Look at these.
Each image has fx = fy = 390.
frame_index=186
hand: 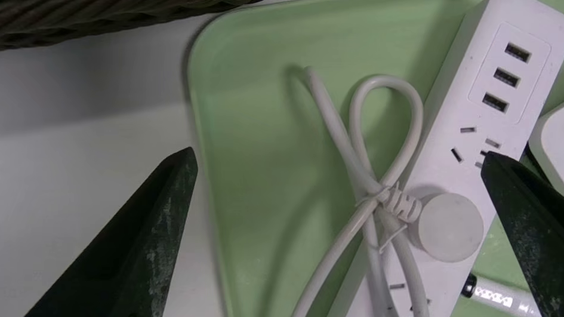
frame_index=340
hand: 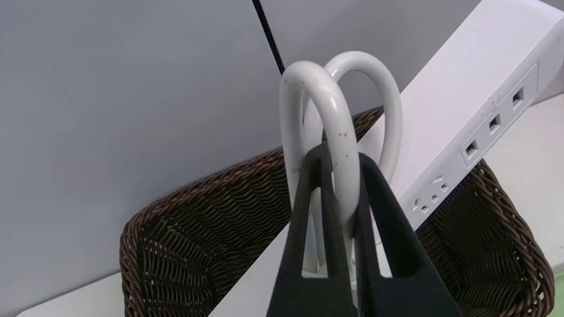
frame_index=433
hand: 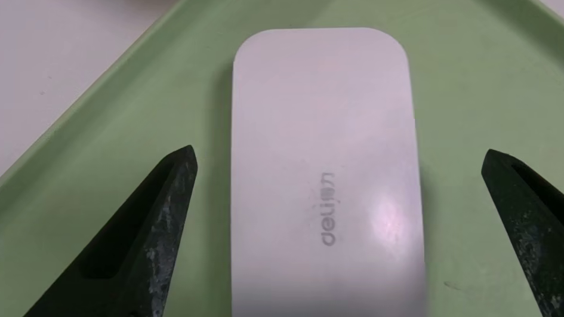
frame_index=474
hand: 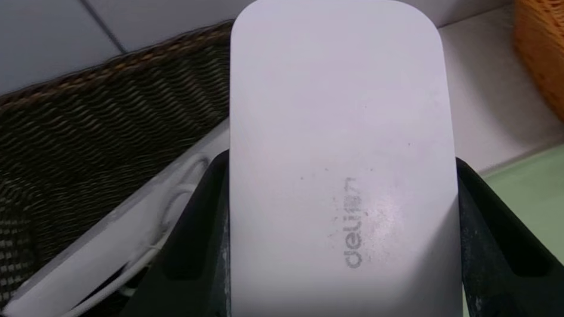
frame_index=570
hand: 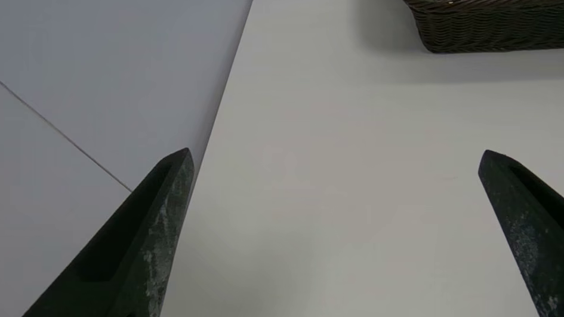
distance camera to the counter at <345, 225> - 37.4 cm
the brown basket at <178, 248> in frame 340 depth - 37.2 cm
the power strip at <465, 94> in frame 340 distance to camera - 15.4 cm
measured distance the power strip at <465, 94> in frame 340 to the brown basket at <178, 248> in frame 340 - 30.1 cm
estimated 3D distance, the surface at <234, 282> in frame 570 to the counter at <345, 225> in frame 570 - 12.1 cm
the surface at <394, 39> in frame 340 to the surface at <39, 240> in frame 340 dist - 34.9 cm
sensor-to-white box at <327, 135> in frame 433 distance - 12.5 cm
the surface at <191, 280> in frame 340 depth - 37.9 cm
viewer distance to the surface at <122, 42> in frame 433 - 17.2 cm
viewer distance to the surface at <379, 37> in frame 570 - 50.8 cm
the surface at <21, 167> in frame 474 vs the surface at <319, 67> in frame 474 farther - the surface at <21, 167> in frame 474
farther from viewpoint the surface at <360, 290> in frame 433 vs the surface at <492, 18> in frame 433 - the surface at <492, 18> in frame 433
